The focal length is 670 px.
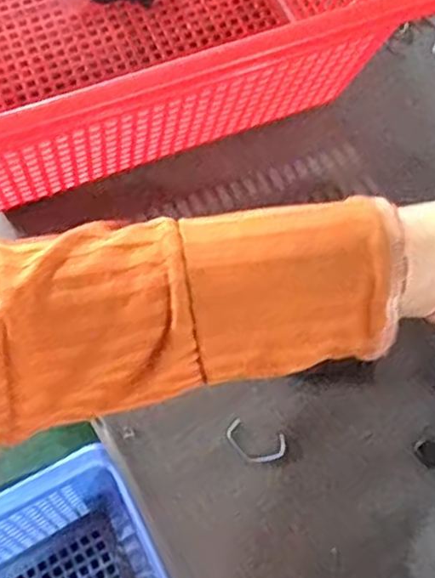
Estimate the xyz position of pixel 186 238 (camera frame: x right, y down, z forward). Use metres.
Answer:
(-0.013, -0.021, 0.268)

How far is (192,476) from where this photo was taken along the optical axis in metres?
0.365

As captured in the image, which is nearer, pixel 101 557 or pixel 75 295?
pixel 75 295

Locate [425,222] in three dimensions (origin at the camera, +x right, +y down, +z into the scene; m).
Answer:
(0.079, -0.027, 0.267)

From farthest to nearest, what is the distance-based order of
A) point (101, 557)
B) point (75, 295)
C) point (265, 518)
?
point (101, 557) → point (265, 518) → point (75, 295)

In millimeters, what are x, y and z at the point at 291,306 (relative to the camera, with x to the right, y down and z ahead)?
(28, 5, 266)

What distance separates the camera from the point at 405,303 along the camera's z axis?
274 millimetres

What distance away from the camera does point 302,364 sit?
0.927ft

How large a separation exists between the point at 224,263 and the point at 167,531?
0.543ft

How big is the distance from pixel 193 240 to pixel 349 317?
0.067 meters

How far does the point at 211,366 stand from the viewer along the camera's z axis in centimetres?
27.7

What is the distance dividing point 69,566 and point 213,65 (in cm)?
33.7

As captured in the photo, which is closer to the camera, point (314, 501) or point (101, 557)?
point (314, 501)

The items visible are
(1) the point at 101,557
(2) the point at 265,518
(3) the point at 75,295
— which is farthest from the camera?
(1) the point at 101,557

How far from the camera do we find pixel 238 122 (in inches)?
16.05

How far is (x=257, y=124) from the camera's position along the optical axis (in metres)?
0.423

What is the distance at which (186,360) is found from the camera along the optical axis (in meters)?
0.273

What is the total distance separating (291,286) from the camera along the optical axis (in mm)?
263

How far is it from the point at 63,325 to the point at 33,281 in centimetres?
2.0

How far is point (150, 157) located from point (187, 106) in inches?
2.36

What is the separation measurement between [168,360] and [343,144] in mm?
232

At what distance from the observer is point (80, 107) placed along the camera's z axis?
11.11 inches
